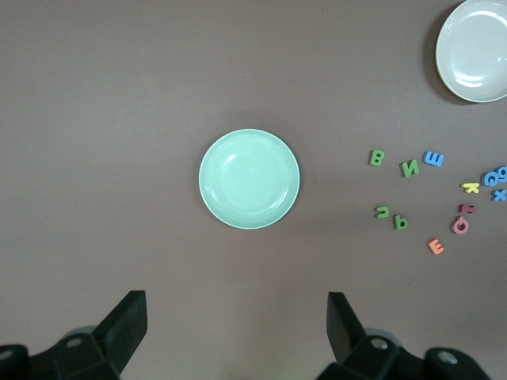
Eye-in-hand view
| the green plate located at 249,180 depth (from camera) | 63 cm |
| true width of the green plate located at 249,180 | 20 cm |
